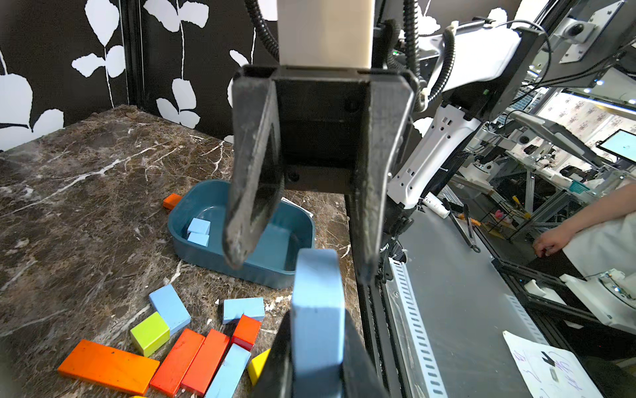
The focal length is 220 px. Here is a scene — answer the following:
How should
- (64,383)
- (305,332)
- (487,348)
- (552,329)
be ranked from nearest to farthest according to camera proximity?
(305,332)
(64,383)
(487,348)
(552,329)

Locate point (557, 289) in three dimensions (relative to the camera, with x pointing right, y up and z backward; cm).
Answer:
(76.8, -28.0, -69.5)

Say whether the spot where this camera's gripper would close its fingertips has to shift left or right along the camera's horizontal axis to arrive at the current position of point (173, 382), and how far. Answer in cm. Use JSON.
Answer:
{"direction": "left", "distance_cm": 15.7}

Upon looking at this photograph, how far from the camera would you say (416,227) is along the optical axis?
726mm

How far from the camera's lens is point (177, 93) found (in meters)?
0.703

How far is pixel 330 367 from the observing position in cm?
6.9

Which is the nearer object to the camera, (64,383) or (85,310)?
(64,383)

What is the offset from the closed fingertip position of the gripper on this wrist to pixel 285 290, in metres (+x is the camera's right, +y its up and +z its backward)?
(-0.048, -0.113, -0.307)

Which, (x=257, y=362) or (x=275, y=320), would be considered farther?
(x=275, y=320)

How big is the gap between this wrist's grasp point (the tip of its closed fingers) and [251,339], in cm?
25.7

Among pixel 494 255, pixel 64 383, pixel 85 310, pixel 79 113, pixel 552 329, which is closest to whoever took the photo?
pixel 64 383

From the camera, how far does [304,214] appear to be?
47.7 centimetres

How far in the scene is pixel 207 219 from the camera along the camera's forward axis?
1.474 feet

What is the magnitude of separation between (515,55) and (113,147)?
75.5 cm

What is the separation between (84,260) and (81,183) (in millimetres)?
171

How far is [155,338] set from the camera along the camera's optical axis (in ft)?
0.862

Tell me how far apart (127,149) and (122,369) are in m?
0.451

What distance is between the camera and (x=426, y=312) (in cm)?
47.6

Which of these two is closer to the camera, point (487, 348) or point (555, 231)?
point (487, 348)

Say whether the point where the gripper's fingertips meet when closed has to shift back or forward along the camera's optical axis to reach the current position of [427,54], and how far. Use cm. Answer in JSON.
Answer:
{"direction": "forward", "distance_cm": 13.1}

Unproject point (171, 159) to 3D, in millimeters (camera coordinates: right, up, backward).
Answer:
(-348, 79, -550)

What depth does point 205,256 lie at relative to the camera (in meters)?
0.349

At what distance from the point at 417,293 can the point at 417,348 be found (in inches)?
4.85

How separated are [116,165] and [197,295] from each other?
337mm

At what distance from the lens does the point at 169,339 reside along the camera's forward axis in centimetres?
29.1

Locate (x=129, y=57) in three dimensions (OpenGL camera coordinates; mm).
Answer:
(-517, 360, -628)

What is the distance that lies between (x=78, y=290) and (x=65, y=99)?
1.471 feet
